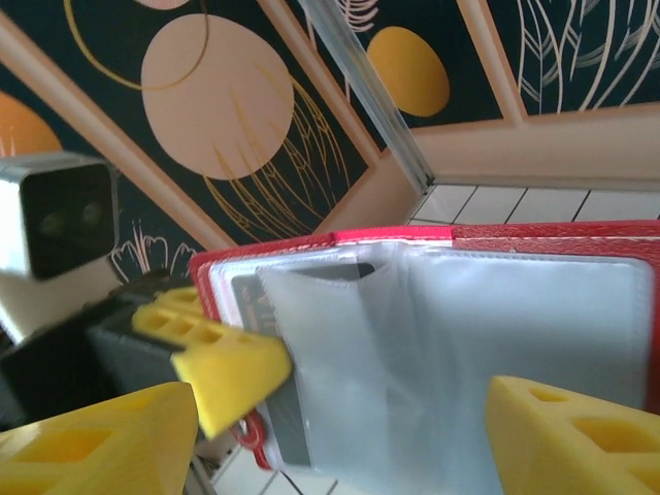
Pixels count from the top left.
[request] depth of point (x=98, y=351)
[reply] 15 centimeters.
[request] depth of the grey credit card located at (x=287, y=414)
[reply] 16 centimeters.
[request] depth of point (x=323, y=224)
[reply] 81 centimeters.
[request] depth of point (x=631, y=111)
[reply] 53 centimeters.
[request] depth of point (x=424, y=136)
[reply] 84 centimeters.
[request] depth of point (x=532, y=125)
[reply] 65 centimeters.
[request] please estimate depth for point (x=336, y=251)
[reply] 14 centimeters.
